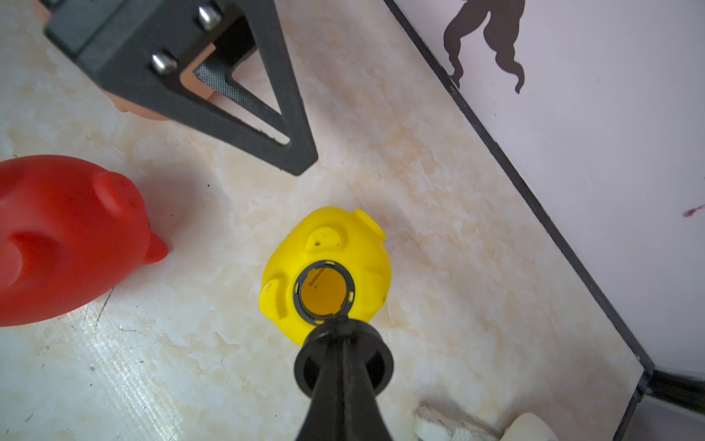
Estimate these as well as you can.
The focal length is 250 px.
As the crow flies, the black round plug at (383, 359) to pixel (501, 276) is 0.321 metres.
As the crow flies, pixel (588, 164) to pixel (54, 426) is 0.630 metres.
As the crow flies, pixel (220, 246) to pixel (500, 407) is 0.376 metres.
